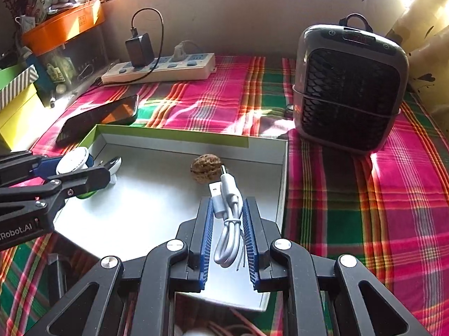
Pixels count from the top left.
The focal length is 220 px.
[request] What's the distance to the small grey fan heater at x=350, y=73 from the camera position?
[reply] 16.4cm from the camera.
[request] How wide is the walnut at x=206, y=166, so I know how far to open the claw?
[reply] Maybe 2.8cm.
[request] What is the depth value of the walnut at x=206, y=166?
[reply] The depth is 19.8cm.
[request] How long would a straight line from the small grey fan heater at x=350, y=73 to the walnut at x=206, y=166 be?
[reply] Roughly 16.0cm in a straight line.
